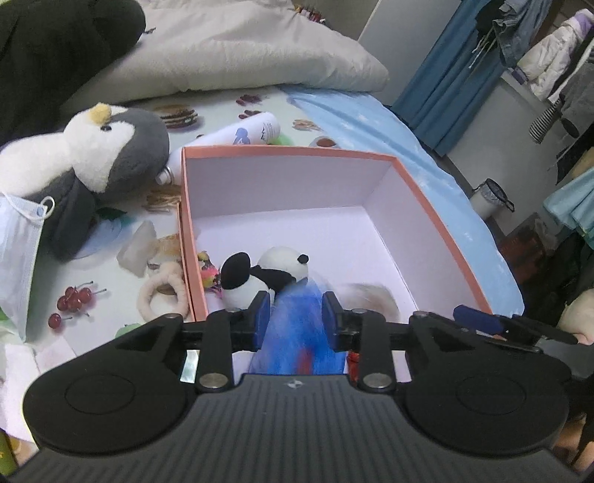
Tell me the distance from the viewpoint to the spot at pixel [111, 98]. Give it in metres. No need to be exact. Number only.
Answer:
0.36
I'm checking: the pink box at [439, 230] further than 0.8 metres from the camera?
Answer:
No
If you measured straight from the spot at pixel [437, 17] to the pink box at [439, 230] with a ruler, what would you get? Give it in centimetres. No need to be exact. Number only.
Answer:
207
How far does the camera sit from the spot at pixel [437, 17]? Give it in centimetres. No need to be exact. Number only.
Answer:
137
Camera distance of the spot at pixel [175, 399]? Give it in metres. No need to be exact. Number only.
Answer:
0.05
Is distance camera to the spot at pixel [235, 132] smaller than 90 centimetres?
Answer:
Yes
